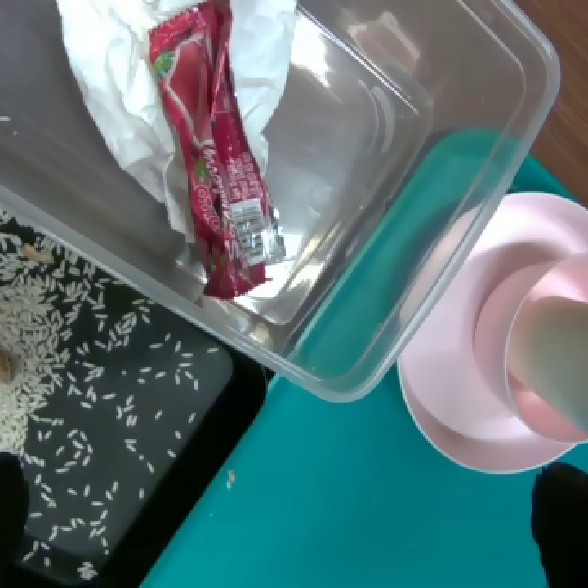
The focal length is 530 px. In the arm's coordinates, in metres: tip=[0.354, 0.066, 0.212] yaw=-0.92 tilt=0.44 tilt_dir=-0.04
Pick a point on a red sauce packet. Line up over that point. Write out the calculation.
Red sauce packet: at (191, 38)
Going straight down, the gripper lands at: (171, 311)
Gap right in the image ≈ 0.008 m
Gap up in the image ≈ 0.134 m
Image right, in the arm's axes = (cos(yaw), sin(yaw)) = (cos(-0.92), sin(-0.92)) = (0.606, -0.796)
Image up, in the arm's axes = (-sin(yaw), cos(yaw)) = (0.796, 0.606)
Move = gap right × image right + gap up × image up = 0.008 × (0.606, -0.796) + 0.134 × (0.796, 0.606) = (0.112, 0.075) m
Target = tip + move = (0.354, 0.066) + (0.112, 0.075) = (0.466, 0.141) m
Distance to move = √(0.112² + 0.075²) = 0.135 m
Lined up to begin with (within 0.02 m)? 0.135 ≥ 0.02, so no
